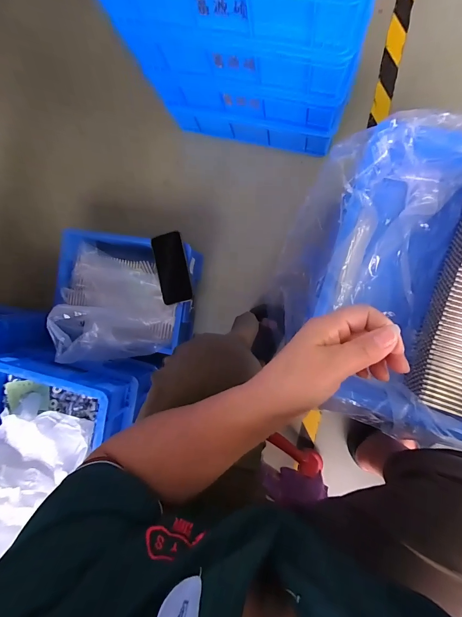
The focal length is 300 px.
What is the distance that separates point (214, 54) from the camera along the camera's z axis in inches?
20.77

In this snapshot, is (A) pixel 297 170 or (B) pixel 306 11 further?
(A) pixel 297 170

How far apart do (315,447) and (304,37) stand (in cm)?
81.4

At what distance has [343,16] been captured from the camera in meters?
0.390

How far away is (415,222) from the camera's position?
1.676 ft

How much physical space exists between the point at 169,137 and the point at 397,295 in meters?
0.694

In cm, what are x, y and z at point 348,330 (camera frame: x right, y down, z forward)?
(9.7, 1.8, 24.4)

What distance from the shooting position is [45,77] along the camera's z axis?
107.8cm

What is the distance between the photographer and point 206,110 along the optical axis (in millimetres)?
691

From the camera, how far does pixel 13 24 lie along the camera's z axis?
96.3cm

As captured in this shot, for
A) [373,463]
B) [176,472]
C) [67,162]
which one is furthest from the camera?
[67,162]

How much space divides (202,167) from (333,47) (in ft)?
1.656

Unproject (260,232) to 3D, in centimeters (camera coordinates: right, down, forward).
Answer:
(9.9, -25.5, 100.8)

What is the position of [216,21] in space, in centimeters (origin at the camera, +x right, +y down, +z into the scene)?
(-2.2, -44.0, 45.8)

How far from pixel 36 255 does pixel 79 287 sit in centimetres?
43.9

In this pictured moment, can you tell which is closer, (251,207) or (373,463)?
(373,463)

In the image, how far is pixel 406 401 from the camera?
444 millimetres

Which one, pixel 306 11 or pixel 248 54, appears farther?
pixel 248 54

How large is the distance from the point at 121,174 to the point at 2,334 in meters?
1.038

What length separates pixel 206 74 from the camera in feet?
1.887

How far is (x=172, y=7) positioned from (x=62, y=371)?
63.5 cm

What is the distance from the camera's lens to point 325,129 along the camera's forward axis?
2.081ft

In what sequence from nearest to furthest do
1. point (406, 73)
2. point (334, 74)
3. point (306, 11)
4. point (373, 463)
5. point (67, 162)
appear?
point (306, 11), point (334, 74), point (373, 463), point (406, 73), point (67, 162)
